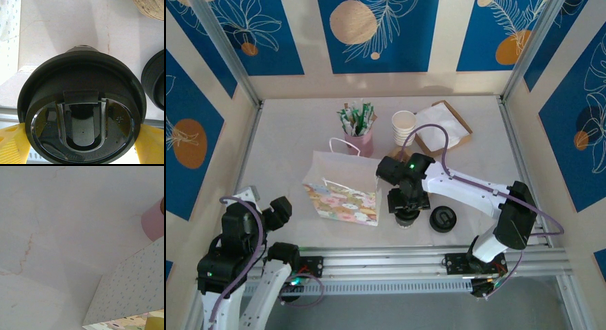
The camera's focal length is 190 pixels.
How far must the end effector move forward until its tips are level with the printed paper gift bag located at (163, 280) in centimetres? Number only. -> 8.9
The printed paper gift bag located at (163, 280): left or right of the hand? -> right
